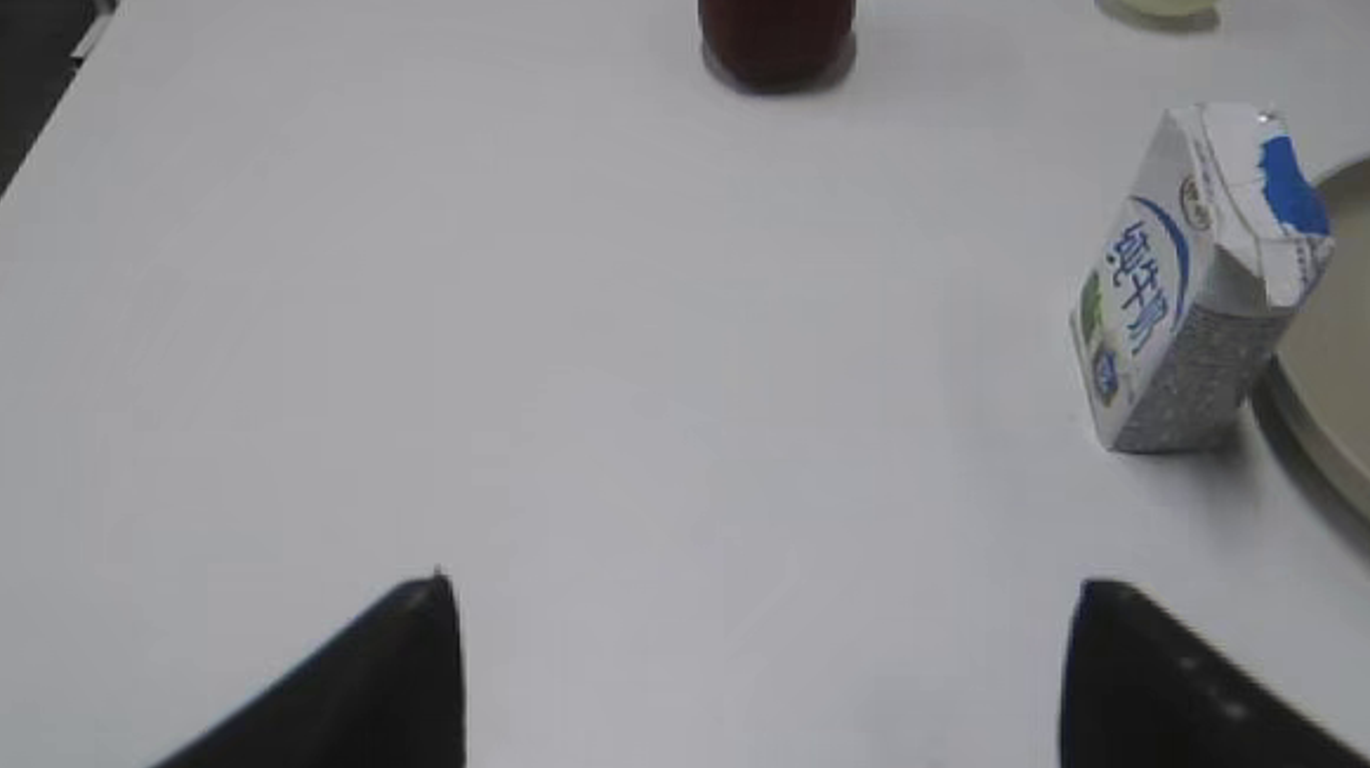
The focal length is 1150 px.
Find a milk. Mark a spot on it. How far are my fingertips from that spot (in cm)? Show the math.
Where the fingertips would meet: pixel (764, 673), depth ≈ 12.0 cm
Milk: pixel (1199, 274), depth ≈ 35.4 cm
Ahead = object depth − fingertip depth = 35.4 − 12.0 = 23.4 cm
Right of the fingertips ≈ 13.7 cm
Down from the fingertips ≈ -5.9 cm
Total distance = √(ahead² + right² + down²) = √(23.4² + 13.7² + (-5.9)²) = 27.7 cm
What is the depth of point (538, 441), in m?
0.406
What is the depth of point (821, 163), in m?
0.510
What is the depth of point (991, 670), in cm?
36.5
